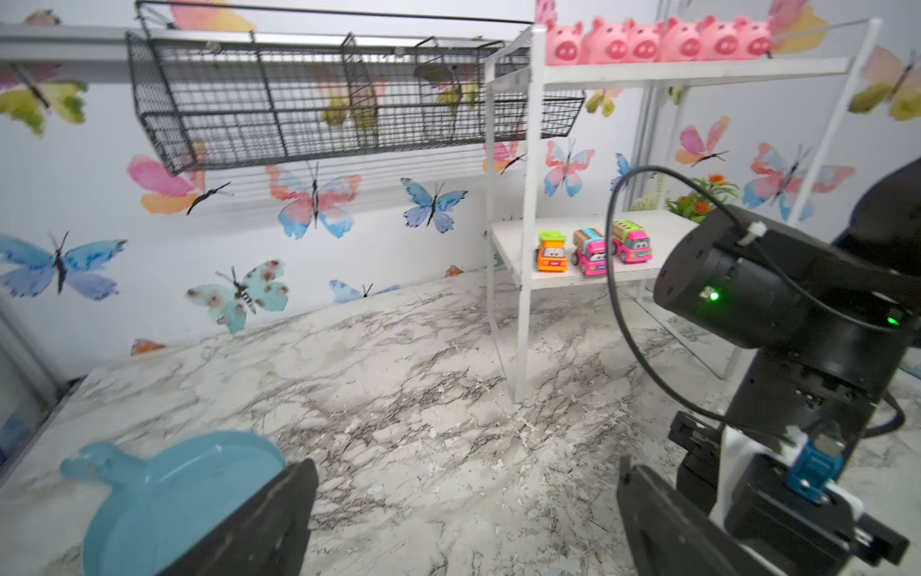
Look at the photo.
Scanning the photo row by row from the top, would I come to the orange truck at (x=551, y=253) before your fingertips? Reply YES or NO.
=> YES.
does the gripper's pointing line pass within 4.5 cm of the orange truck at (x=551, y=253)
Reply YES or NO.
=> NO.
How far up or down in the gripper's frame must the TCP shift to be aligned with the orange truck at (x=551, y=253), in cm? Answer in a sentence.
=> The up/down move of the end effector in its own frame that lines it up with the orange truck at (x=551, y=253) is 2.6 cm down.
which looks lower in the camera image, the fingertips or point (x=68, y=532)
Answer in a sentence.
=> In the camera image, point (x=68, y=532) appears lower than the fingertips.
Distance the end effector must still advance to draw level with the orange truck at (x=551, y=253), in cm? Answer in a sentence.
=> Only counting the approach direction, the orange truck at (x=551, y=253) is forward of the fingertip plane by 24.7 cm.
